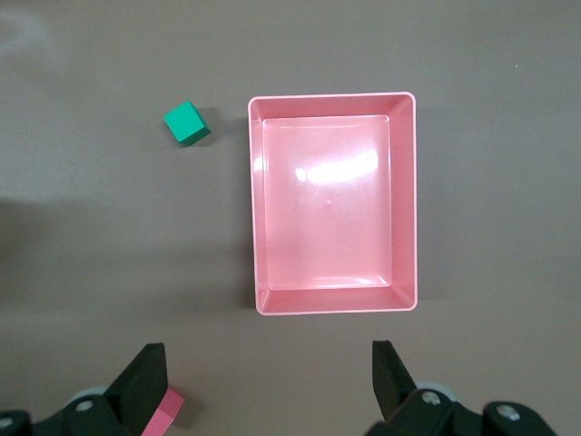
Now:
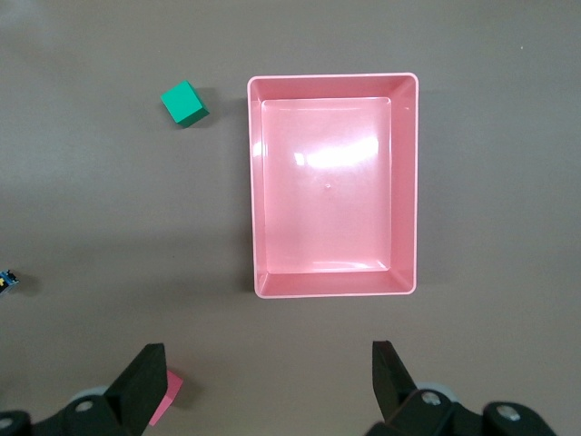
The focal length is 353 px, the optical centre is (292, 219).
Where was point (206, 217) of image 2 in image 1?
[208, 234]
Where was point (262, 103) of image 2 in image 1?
[263, 121]
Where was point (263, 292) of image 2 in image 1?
[265, 309]
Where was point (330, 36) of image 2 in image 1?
[329, 57]
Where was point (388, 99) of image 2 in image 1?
[387, 117]
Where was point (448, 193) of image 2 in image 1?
[448, 208]
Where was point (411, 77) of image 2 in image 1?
[408, 96]
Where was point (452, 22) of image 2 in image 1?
[447, 42]
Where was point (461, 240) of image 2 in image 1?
[462, 255]
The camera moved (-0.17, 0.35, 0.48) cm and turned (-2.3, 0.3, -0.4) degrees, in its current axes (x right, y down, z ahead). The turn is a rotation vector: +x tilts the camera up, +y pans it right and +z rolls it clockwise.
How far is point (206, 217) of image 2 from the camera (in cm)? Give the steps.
Same point in image 1: (208, 234)
Lens distortion: small
Without the rotation = (208, 234) rotated by (2.3, -0.3, 0.4) degrees = (206, 219)
Shift in y = 219 − 217 = 2 px, too small to triangulate
Depth by eye ≈ 61.1 cm
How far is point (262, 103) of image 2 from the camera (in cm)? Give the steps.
Same point in image 1: (263, 121)
Lens distortion: small
Without the rotation = (263, 121) rotated by (2.3, -0.3, 0.4) degrees = (262, 105)
Shift in y = 105 − 103 = 2 px, too small to triangulate
Depth by eye ≈ 58.8 cm
